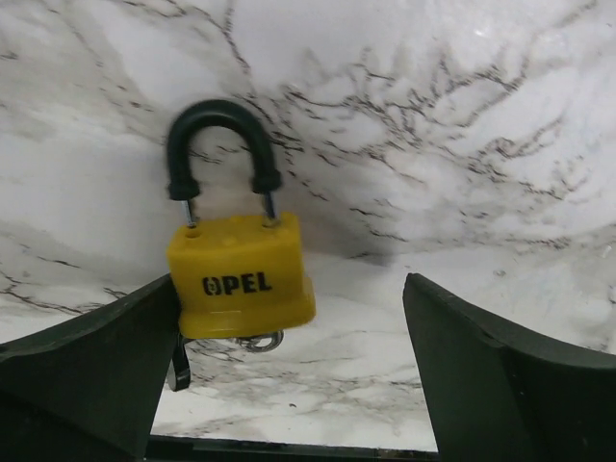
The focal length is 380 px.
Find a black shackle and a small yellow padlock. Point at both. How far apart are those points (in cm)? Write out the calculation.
Black shackle: pixel (213, 113), depth ≈ 11.5 cm
Small yellow padlock: pixel (236, 267), depth ≈ 12.0 cm
Offset in the image plane ≈ 4.8 cm
Depth offset = 12.0 − 11.5 = 0.5 cm
Straight-line distance = √(offset in the image plane² + depth offset²) = √(4.8² + 0.5²) = 4.8 cm
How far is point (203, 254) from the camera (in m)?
0.119
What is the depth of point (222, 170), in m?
0.129
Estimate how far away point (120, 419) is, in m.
0.099
